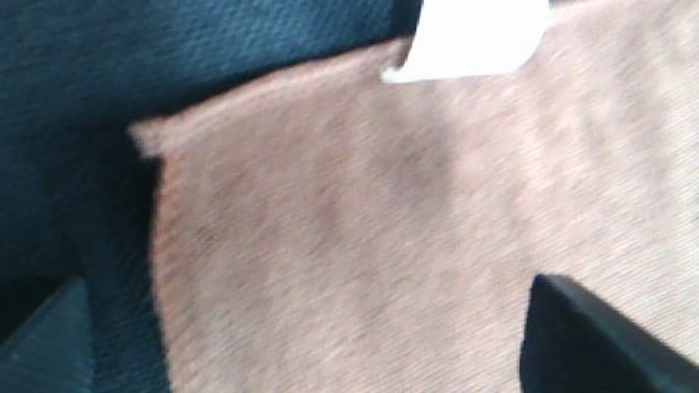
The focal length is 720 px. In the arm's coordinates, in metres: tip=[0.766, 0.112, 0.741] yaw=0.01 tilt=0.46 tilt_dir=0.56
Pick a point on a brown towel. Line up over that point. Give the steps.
Brown towel: at (356, 228)
Going straight down, the gripper lands at: (295, 318)
Gap right in the image: about 0.012 m
Gap up in the image: about 0.014 m
Image right, in the arm's axes = (cos(yaw), sin(yaw)) = (cos(0.01), sin(0.01)) = (1.000, 0.010)
Image up, in the arm's axes = (-sin(yaw), cos(yaw)) = (-0.010, 1.000)
Move = gap right * image right + gap up * image up = 0.012 * (1.000, 0.010) + 0.014 * (-0.010, 1.000) = (0.012, 0.014) m
Goal = tip + move = (0.766, 0.112) + (0.012, 0.014) = (0.778, 0.126) m
Length of the move = sqrt(0.012^2 + 0.014^2) = 0.018 m
Lined up to begin with (within 0.02 m)? 0.018 < 0.02, so yes
